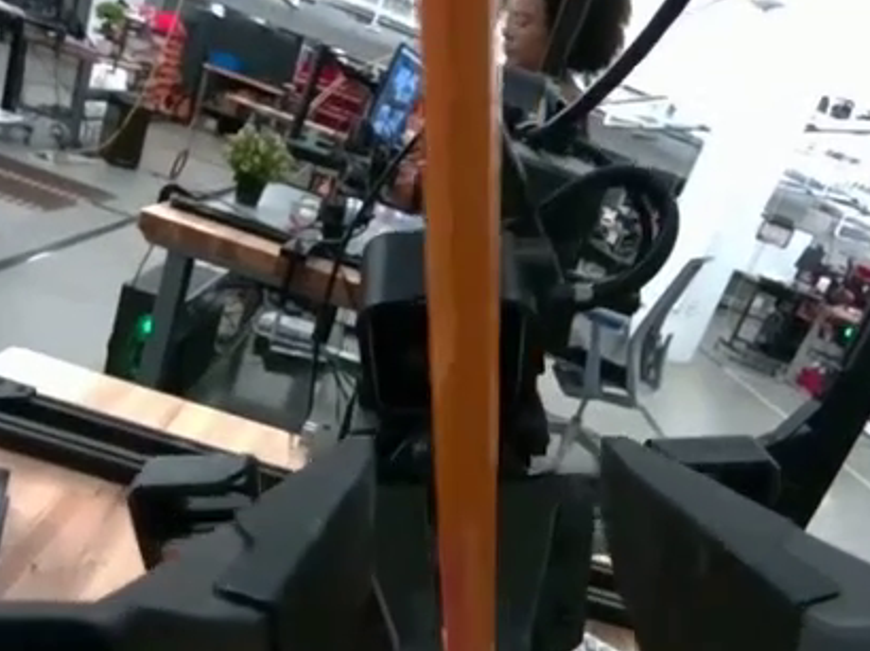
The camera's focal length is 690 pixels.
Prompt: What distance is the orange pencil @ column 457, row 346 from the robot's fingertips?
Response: around 2.7 cm

